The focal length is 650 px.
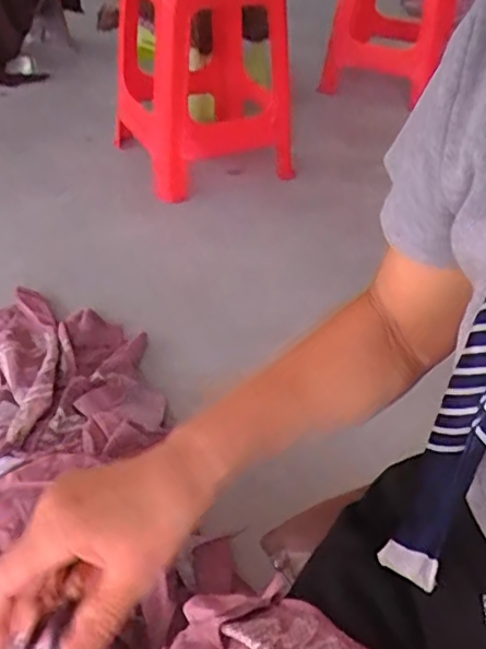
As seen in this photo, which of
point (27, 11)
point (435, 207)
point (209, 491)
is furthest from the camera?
point (27, 11)

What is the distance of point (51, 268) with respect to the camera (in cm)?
121.1

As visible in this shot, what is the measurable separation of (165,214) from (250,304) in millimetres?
257

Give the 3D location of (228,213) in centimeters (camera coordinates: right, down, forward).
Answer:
(-3.2, -25.2, 146.3)

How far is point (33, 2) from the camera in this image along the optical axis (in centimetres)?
201.7

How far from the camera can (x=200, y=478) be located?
34.0 centimetres

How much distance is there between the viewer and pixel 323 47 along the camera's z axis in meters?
1.805

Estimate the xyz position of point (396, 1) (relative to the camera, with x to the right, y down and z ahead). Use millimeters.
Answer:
(629, -1318, 2611)

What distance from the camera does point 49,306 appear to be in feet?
3.504

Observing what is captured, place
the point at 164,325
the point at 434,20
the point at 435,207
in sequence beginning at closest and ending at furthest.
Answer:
the point at 435,207 < the point at 164,325 < the point at 434,20

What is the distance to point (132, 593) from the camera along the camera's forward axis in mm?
307

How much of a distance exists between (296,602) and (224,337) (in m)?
0.844

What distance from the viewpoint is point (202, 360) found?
3.757 ft

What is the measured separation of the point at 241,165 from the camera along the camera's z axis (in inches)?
59.48

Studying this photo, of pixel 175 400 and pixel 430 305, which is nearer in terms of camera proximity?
pixel 430 305

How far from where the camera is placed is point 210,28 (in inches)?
60.29

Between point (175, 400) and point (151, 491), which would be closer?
point (151, 491)

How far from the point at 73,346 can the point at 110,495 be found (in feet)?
2.192

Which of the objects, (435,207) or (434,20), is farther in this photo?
(434,20)

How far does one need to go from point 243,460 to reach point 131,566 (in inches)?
3.24

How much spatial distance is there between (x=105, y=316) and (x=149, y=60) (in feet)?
2.589

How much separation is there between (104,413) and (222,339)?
0.446m

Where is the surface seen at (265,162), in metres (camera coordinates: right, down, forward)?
(0.057, -0.400, 1.587)
